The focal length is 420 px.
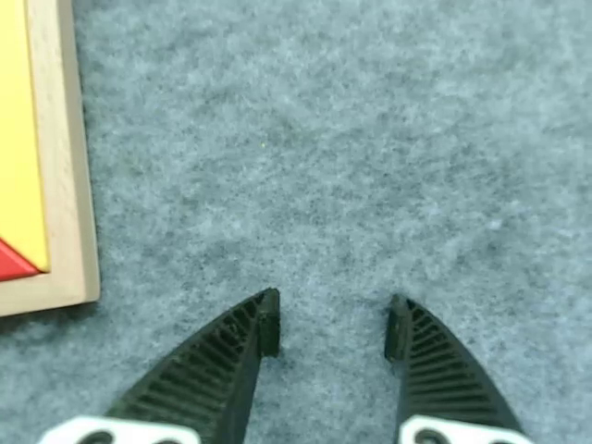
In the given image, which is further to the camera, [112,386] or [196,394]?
[112,386]

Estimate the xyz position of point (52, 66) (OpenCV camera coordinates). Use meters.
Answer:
(-0.074, -0.046, 0.122)

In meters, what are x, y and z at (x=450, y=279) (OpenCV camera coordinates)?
(0.042, 0.017, 0.121)

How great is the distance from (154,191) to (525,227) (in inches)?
4.33

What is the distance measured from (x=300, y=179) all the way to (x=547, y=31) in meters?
0.086

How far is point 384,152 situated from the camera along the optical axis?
12.4cm

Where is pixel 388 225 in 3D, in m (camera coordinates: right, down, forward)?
(0.024, 0.001, 0.123)

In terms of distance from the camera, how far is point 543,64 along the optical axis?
0.124 meters

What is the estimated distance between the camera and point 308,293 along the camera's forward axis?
123mm

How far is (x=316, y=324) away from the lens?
122 millimetres

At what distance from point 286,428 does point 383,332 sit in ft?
0.129

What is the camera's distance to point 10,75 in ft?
0.400

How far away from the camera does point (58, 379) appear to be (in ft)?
0.408

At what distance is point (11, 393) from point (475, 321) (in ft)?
0.457

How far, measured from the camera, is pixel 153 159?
5.02 inches

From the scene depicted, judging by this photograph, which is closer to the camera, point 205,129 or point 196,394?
point 196,394

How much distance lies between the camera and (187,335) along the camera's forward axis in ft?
0.404

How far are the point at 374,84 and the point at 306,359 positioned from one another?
84mm

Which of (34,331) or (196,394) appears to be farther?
(34,331)

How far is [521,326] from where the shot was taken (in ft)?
0.391
